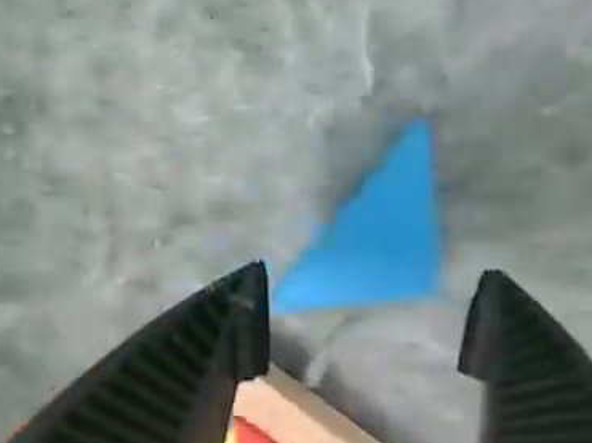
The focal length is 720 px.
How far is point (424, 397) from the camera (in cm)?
16.7
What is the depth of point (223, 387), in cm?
10.6
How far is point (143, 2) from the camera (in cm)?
15.0
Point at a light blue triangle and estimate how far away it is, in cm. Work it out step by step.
Position in the image: (378, 239)
Endpoints: (338, 207), (436, 291)
Apparent size = √((436 - 338)² + (291 - 207)²) = 129 px
True size ≈ 2.8 cm
Distance from the camera = focal length · true size / apparent size = 720 · 2.8 / 129 = 15.6 cm
